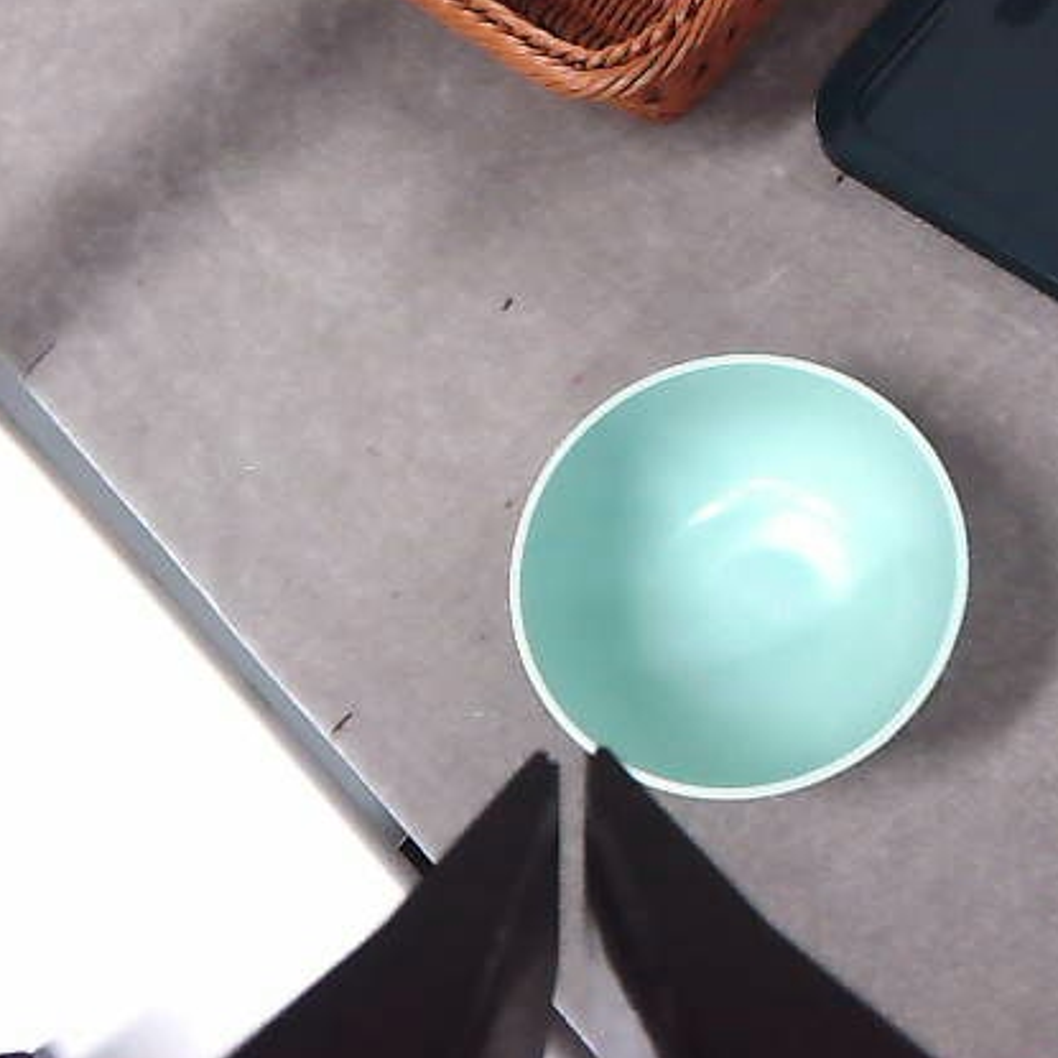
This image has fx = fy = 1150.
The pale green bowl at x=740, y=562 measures 119 millimeters across.
